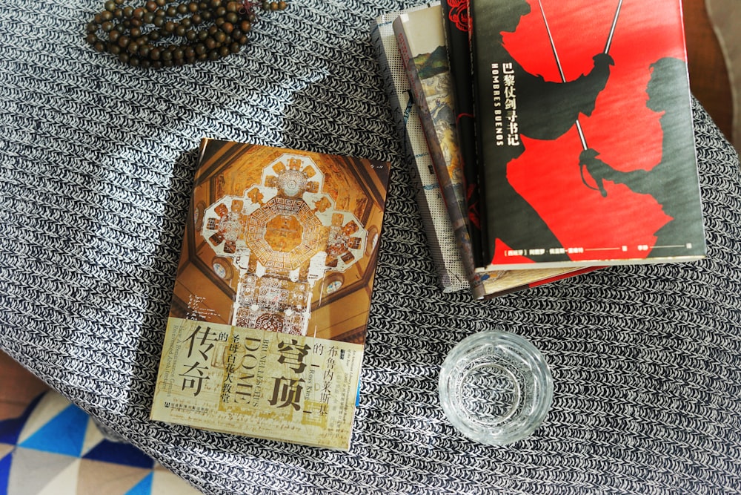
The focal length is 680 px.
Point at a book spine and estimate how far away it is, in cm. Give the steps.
Position in the image: (440, 163)
Edge pixels: (398, 18), (480, 297)
Apparent span = √((480 - 398)² + (297 - 18)²) = 291 px
Physical span ≈ 19.9 cm
Distance = focal length · physical span / apparent span = 680 · 19.9 / 291 = 46.5 cm
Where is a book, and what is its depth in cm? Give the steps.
Position in the image: (273, 294)
Edge pixels: (247, 435), (298, 150)
Apparent span = √((298 - 247)² + (435 - 150)²) = 290 px
Physical span ≈ 20.6 cm
Distance = focal length · physical span / apparent span = 680 · 20.6 / 290 = 48.3 cm
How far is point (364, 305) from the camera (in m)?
0.481
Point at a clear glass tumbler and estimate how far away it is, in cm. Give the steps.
Position in the image: (496, 387)
Edge pixels: (453, 349), (539, 425)
Apparent span = √((539 - 453)² + (425 - 349)²) = 115 px
Physical span ≈ 8.0 cm
Distance = focal length · physical span / apparent span = 680 · 8.0 / 115 = 47.3 cm
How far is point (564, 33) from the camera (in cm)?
43.4
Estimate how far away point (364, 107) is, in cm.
49.9
